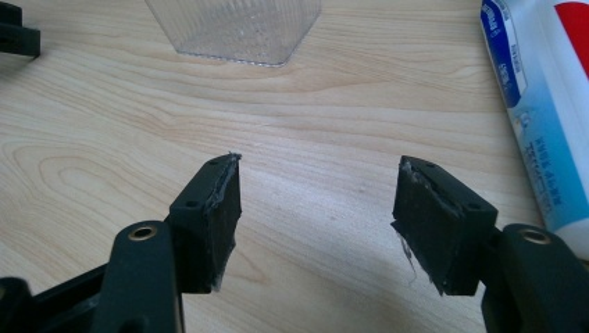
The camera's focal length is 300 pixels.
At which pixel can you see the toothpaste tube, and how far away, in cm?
(536, 104), 12.8 cm
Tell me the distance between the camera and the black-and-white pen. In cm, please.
I can't find the black-and-white pen in this picture.
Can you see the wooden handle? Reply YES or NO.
NO
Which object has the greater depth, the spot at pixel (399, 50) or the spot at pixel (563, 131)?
the spot at pixel (399, 50)
